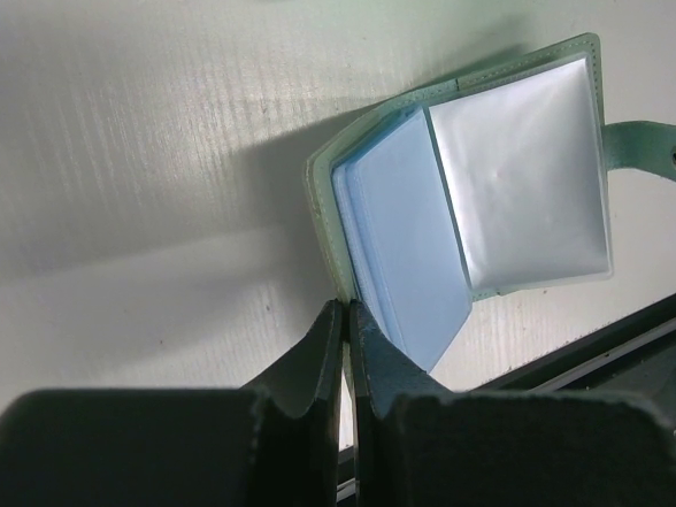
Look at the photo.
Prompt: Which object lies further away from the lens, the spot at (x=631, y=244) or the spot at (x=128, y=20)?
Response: the spot at (x=631, y=244)

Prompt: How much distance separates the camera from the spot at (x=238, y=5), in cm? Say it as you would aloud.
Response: fifteen centimetres

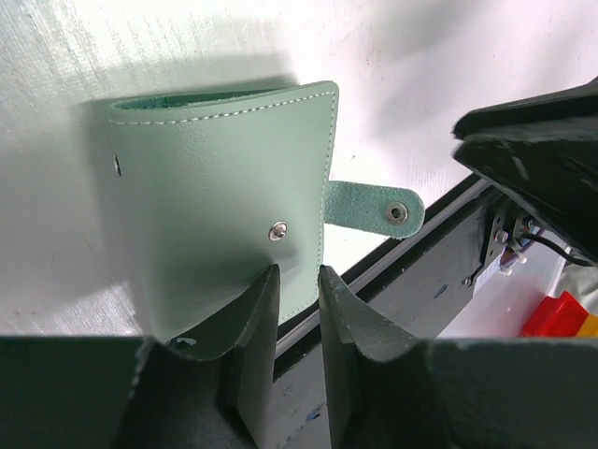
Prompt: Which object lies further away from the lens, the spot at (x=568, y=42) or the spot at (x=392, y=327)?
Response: the spot at (x=568, y=42)

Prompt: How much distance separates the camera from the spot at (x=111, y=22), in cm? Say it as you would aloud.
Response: nine centimetres

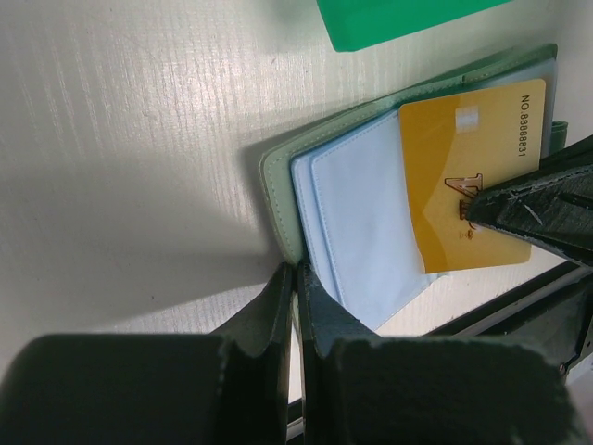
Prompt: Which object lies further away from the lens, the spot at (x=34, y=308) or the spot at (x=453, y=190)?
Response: the spot at (x=453, y=190)

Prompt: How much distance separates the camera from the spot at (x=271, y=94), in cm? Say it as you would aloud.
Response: twelve centimetres

